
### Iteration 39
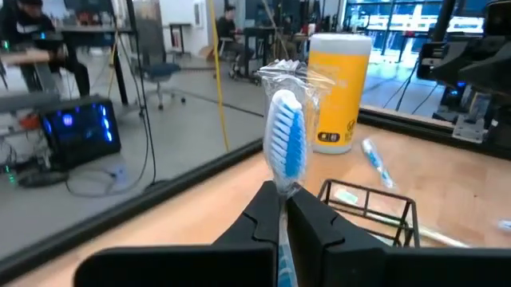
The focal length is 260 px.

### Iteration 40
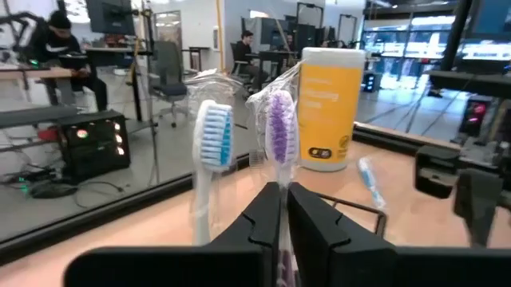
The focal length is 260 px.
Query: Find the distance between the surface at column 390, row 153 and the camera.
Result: 569 mm
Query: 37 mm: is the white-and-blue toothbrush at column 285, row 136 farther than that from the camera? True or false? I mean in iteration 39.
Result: True
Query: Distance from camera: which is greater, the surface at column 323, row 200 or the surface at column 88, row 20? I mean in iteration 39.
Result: The surface at column 88, row 20
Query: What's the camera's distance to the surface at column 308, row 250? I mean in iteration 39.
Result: 71 mm
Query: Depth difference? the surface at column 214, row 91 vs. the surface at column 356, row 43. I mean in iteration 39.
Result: 3832 mm
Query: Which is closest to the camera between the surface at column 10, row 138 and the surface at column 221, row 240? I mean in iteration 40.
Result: The surface at column 221, row 240
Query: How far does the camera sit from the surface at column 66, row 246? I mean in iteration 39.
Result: 276 mm
